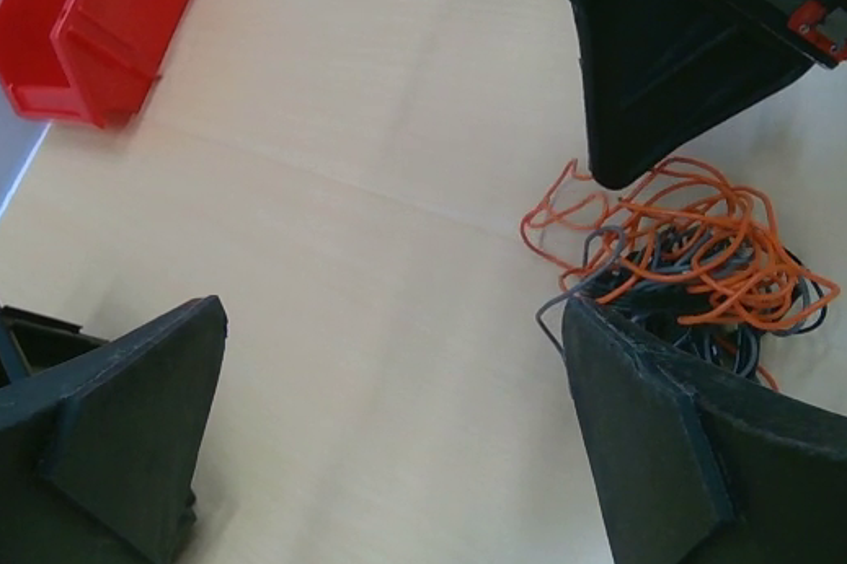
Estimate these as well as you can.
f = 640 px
Could you tell me how far to the left or right the red bin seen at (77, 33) is from the fingers?
A: right 22 cm
B: left 22 cm

B

What is the projected distance from the fingertips to the red bin along the approach direction?
A: 29 cm
B: 14 cm

A

